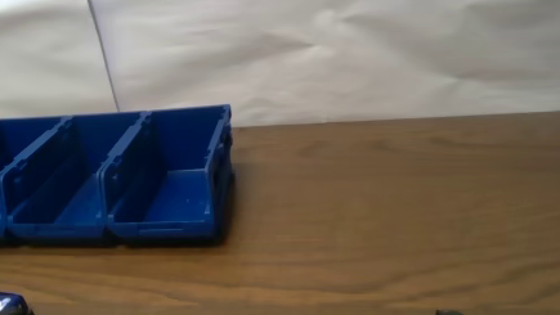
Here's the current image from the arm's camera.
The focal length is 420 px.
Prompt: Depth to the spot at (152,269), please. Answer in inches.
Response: That's 14.1 inches.

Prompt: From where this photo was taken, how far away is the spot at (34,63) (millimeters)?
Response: 567 millimeters, roughly.

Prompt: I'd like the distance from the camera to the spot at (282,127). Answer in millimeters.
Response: Somewhere near 609 millimeters.

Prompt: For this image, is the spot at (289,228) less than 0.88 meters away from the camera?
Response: Yes.

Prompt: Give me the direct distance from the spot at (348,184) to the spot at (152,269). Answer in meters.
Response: Roughly 0.227 meters.

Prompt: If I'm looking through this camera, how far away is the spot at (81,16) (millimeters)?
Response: Its depth is about 532 millimeters.

